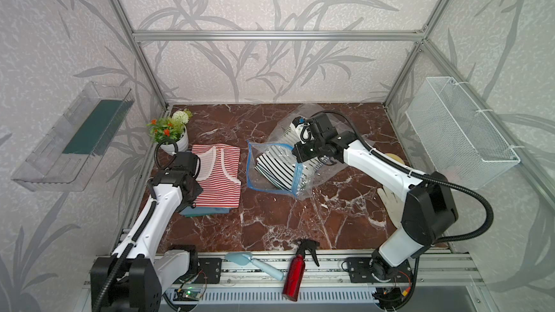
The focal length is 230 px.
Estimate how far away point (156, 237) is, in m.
0.467
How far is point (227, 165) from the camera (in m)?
0.964
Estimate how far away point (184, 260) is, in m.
0.632
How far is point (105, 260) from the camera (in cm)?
40.0
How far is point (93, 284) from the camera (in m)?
0.389
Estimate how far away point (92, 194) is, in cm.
77.2
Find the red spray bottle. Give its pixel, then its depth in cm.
(296, 263), 73.9 cm
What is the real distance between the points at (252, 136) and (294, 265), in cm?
55.0
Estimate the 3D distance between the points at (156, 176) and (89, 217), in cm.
39.0
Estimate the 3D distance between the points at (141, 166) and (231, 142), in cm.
42.0
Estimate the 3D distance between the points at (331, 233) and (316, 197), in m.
0.139
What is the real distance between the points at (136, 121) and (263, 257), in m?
0.766
